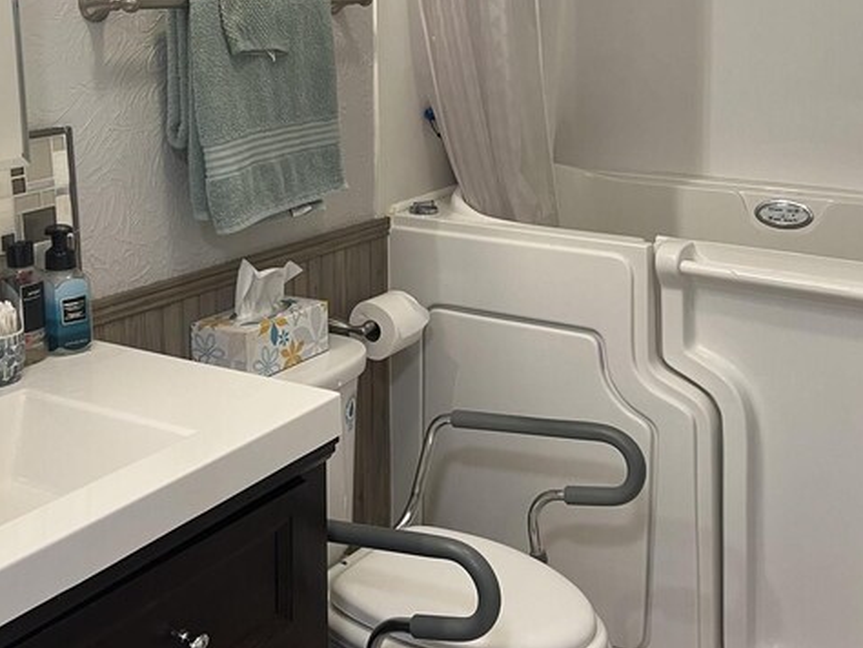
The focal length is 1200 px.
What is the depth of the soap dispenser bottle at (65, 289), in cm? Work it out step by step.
Endpoints: (64, 225), (69, 354)
Physical span ≈ 17.7 cm
Apparent span = √((69 - 64)² + (354 - 225)²) = 129 px
Depth = focal length · physical span / apparent span = 1200 · 17.7 / 129 = 164.7 cm
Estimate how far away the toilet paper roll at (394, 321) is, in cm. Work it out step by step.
Endpoints: (365, 346), (428, 311)
Physical span ≈ 12.9 cm
Apparent span = √((428 - 365)² + (346 - 311)²) = 72 px
Depth = focal length · physical span / apparent span = 1200 · 12.9 / 72 = 215.0 cm
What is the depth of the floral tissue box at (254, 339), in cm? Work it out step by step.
Endpoints: (191, 358), (329, 324)
Physical span ≈ 22.3 cm
Apparent span = √((329 - 191)² + (358 - 324)²) = 142 px
Depth = focal length · physical span / apparent span = 1200 · 22.3 / 142 = 188.5 cm
